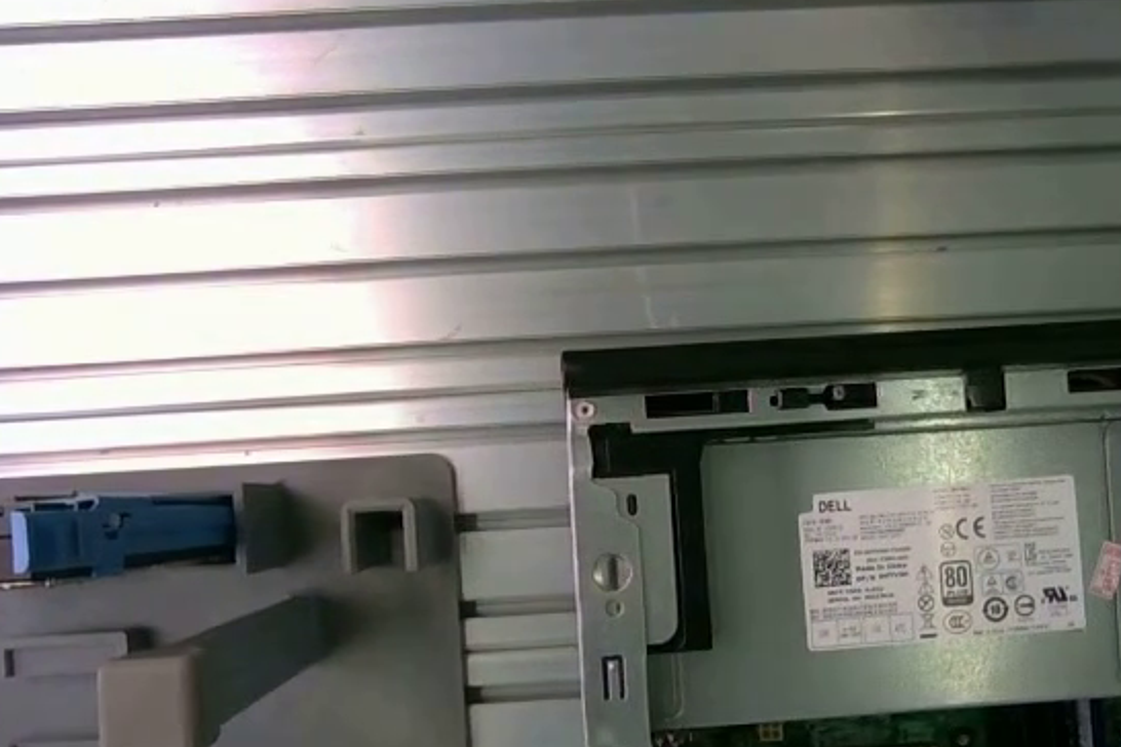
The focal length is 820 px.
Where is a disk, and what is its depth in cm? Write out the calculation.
Pixel: (113, 534)
Edge pixels: (120, 497), (125, 568)
Size in the image = √((125 - 120)² + (568 - 497)²) = 71 px
True size ≈ 2.3 cm
Depth = focal length · true size / size in the image = 820 · 2.3 / 71 = 26.6 cm
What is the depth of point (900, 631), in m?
0.22
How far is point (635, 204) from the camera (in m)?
0.38
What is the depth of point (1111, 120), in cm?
38.3
